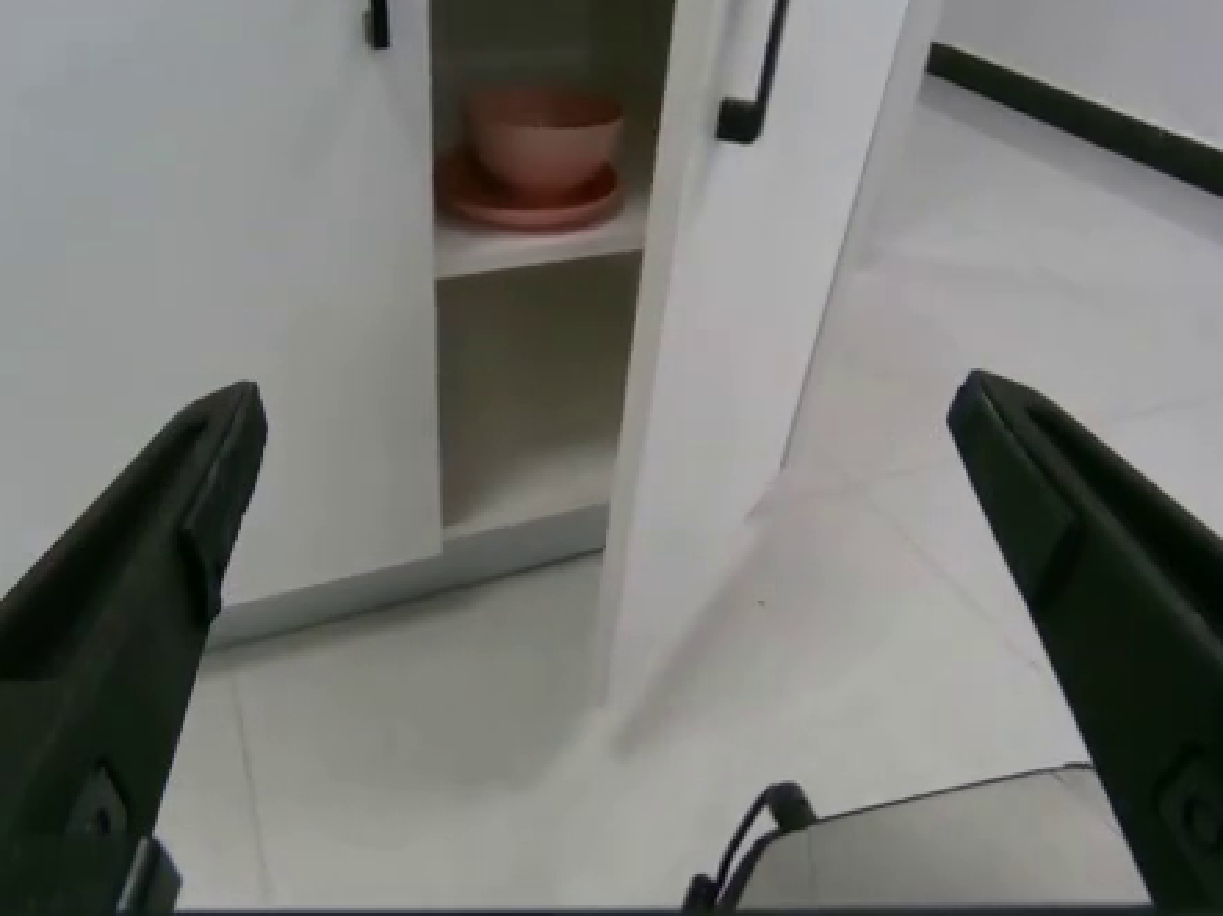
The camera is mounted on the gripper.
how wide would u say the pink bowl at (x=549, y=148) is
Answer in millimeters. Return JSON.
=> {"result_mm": 125}
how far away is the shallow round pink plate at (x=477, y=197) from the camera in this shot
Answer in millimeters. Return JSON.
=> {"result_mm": 763}
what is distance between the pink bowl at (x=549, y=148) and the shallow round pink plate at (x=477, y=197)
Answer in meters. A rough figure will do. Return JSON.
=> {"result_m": 0.07}
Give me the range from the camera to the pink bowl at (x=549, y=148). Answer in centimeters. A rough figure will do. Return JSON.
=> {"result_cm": 75}
